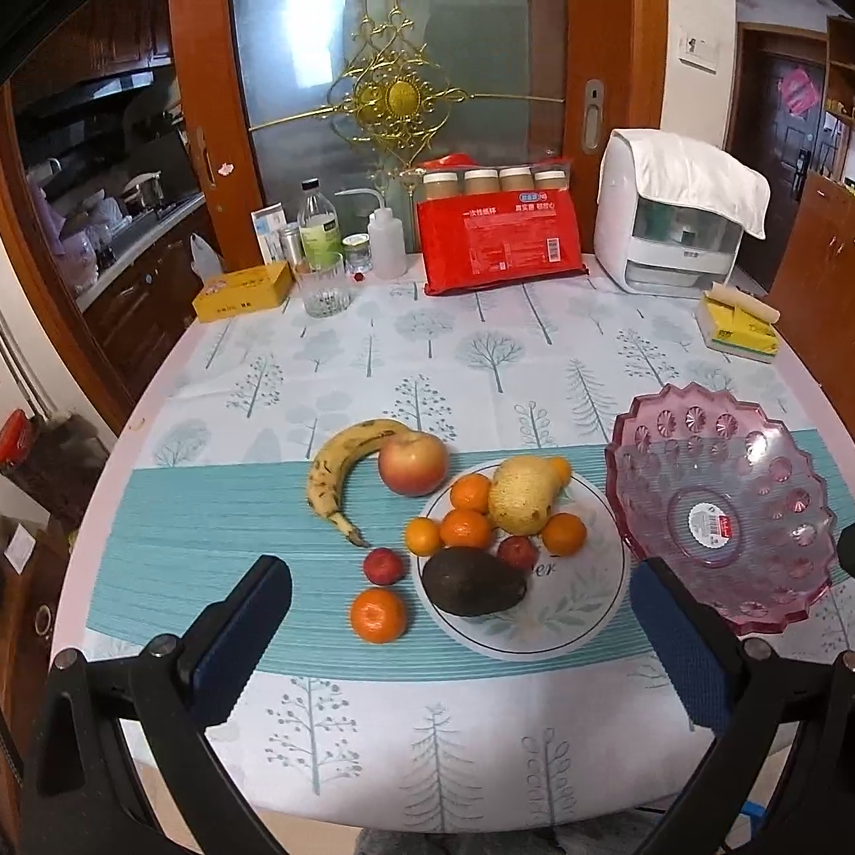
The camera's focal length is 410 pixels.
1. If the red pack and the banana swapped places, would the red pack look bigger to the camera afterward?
yes
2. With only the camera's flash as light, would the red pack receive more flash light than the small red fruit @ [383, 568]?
no
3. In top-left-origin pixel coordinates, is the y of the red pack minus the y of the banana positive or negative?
negative
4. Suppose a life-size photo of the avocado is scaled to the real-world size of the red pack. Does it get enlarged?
yes
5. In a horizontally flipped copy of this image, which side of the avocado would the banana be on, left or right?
right
